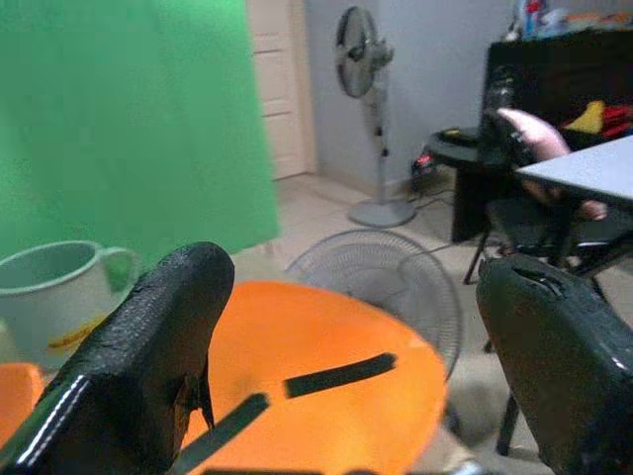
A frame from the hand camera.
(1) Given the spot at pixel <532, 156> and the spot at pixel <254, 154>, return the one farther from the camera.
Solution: spot at pixel <532, 156>
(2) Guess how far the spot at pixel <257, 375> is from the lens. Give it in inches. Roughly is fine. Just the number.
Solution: 12
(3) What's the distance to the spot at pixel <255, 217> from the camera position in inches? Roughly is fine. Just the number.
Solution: 19
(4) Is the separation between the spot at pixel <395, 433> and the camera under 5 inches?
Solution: no
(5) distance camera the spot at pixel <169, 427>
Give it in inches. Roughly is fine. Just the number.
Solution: 3
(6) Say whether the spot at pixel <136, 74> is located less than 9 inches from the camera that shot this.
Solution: no
